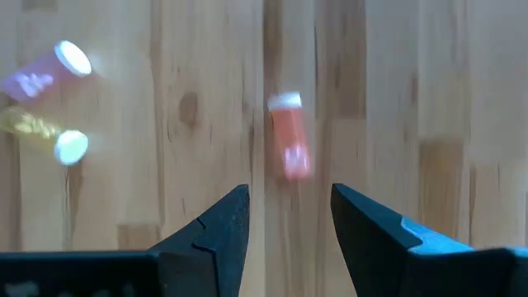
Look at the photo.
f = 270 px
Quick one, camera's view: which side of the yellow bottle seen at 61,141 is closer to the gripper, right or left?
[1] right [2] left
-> [1]
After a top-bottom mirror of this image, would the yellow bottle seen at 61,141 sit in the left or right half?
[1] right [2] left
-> [2]
